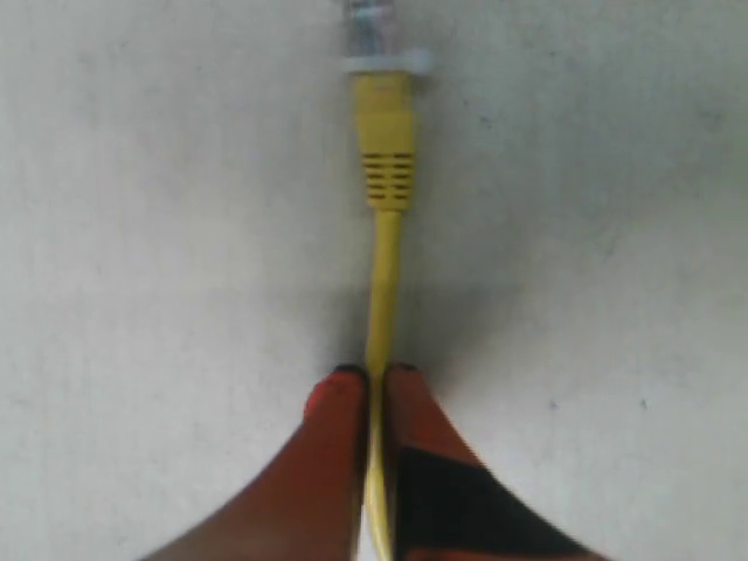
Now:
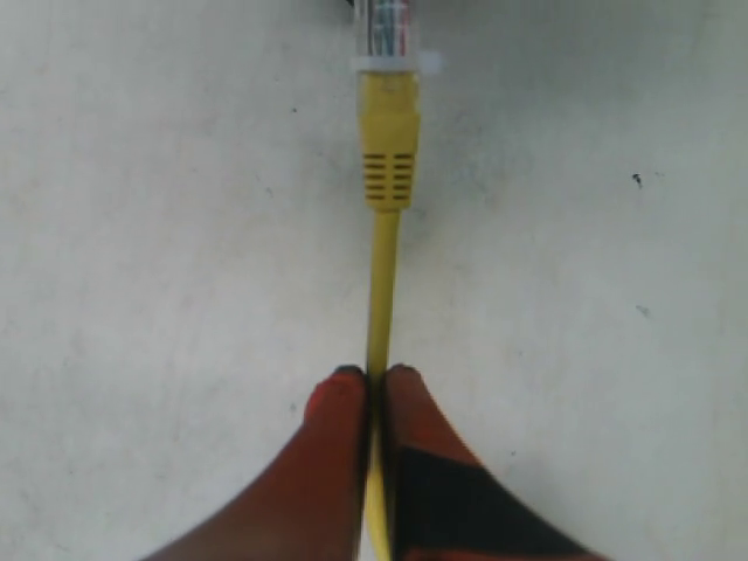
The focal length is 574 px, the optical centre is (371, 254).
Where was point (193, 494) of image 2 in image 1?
hidden
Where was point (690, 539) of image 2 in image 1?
out of view
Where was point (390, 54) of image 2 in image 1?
moved
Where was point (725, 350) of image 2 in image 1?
out of view
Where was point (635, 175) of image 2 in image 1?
out of view
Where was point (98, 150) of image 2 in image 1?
[261, 92]
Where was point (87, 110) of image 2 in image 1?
[238, 39]
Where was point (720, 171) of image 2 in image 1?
out of view
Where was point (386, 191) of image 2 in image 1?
moved
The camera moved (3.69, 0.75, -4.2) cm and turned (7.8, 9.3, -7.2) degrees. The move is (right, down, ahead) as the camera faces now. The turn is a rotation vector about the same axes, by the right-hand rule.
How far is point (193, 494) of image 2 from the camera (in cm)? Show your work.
Match in image 1: hidden, so can't triangulate
Depth ~ 16.2 cm
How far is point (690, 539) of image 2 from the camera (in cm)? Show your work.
Match in image 1: out of view, so can't triangulate
Depth ~ 17.2 cm
